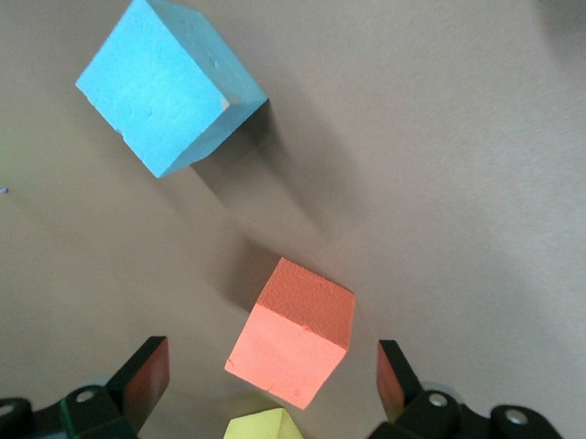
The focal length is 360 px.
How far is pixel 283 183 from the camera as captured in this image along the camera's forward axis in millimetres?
234

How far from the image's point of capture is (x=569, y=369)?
0.237m

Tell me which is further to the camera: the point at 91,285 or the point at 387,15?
the point at 91,285

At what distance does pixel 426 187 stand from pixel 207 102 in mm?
134

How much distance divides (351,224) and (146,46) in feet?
0.498

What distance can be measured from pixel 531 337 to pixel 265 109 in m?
0.230

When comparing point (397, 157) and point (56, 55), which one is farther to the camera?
point (56, 55)

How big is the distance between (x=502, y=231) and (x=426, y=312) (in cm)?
7.4

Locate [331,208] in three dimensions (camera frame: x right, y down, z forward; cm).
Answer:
(2.4, -1.0, 23.3)

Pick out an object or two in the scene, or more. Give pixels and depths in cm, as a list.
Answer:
- light blue block [169, 87]: 16.6 cm

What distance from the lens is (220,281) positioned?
10.88 inches

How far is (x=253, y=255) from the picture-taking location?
0.855ft

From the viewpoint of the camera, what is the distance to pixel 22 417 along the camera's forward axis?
0.096m

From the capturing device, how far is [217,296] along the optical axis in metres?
0.283

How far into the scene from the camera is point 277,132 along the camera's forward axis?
0.222 meters

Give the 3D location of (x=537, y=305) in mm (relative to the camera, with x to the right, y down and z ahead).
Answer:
(155, 53, 225)

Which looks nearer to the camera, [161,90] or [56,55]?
[161,90]

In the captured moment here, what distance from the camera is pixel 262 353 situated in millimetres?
218
